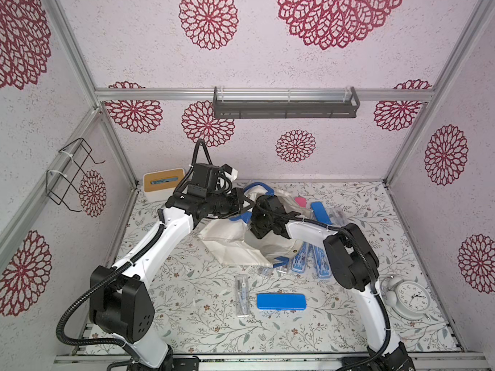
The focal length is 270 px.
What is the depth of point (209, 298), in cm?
90.2
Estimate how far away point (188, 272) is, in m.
0.955
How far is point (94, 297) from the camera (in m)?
0.459
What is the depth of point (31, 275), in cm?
70.0
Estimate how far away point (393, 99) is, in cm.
99.2
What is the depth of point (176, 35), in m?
0.819
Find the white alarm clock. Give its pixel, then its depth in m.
(414, 304), 0.843 m
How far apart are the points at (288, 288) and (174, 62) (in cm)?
84.2
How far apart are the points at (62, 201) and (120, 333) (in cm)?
46.9
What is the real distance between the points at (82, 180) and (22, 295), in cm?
39.2
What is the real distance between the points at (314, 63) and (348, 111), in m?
0.193
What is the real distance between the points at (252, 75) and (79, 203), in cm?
72.2
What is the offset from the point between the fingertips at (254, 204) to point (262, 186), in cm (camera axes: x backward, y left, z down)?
-4.9, -2.9, -5.8
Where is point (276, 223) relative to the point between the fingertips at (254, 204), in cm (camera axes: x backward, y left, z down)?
-1.1, -6.9, 6.0
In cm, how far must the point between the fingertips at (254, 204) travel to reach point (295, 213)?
12.7
